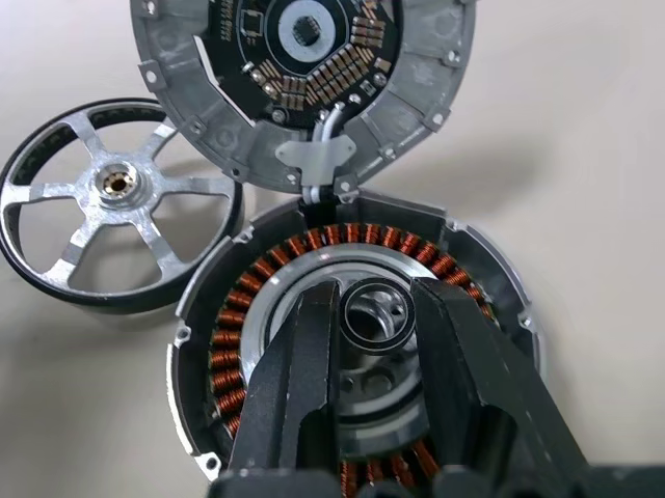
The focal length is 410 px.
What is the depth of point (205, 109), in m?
0.118
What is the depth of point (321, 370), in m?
0.068
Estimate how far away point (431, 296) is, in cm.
8.8
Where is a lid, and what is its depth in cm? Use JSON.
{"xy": [301, 95], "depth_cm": 12.2}
